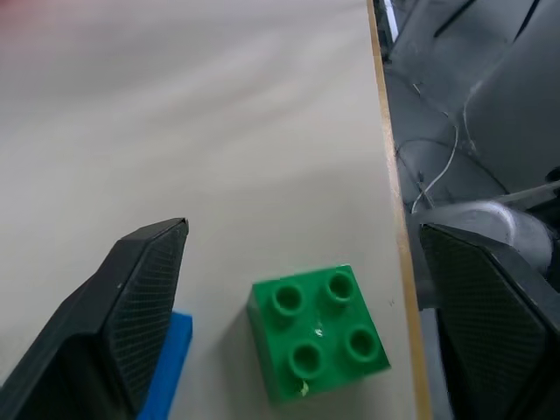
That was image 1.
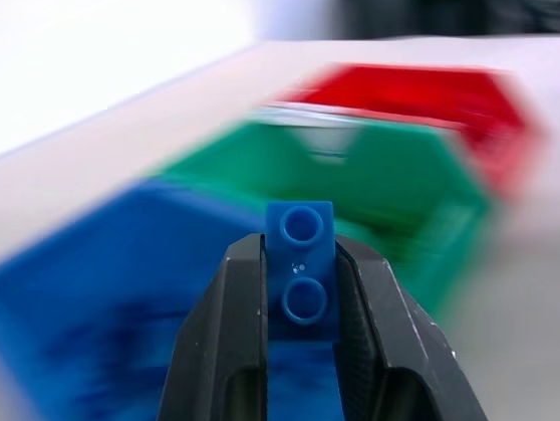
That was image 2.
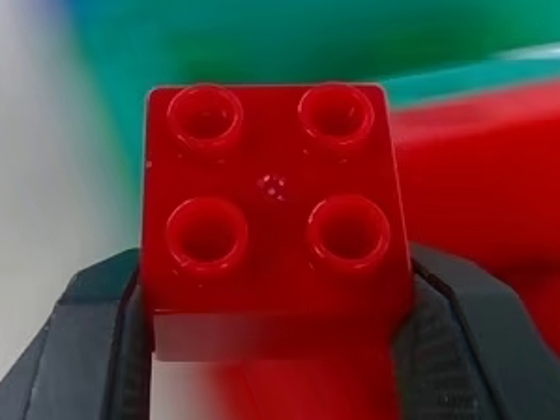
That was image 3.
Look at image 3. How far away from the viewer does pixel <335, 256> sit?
about 3.4 inches

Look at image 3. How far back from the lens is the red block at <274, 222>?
about 3.5 inches

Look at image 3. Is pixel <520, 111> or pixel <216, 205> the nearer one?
pixel <216, 205>

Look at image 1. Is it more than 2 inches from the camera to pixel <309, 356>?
yes

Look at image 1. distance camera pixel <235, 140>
about 5.9 inches

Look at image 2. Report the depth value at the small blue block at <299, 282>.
about 3.1 inches

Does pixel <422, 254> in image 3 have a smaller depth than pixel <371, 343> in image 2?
no

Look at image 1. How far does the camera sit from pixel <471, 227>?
about 11.9 inches

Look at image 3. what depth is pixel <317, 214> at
about 3.5 inches

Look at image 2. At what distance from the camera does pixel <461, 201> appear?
about 9.7 inches

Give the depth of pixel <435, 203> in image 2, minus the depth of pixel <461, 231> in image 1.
6.5 inches

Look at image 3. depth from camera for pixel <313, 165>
about 3.7 inches

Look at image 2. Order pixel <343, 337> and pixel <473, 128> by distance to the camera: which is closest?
pixel <343, 337>

